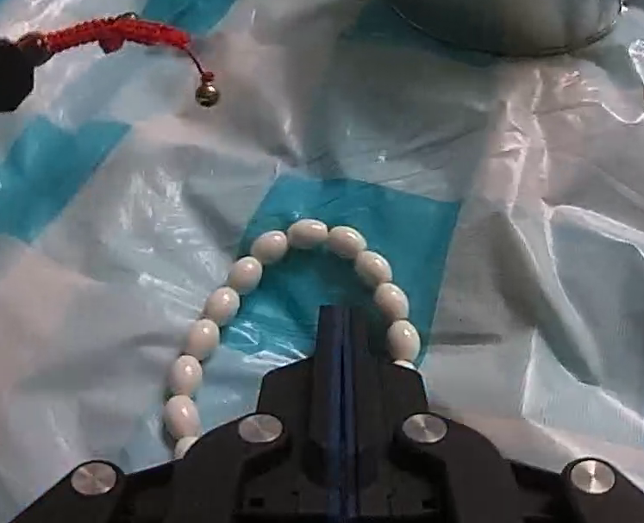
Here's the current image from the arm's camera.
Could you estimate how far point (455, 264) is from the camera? Estimated at 12.3 centimeters.
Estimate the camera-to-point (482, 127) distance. Approximately 13.8 centimeters.
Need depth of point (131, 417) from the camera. It's 11.1 centimeters away.
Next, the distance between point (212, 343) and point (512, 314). Estimated: 6.9 centimeters.
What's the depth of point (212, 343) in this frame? The depth is 12.1 centimeters.
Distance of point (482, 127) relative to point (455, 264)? About 4.2 centimeters, straight-line.
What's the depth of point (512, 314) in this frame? Its depth is about 11.4 centimeters.
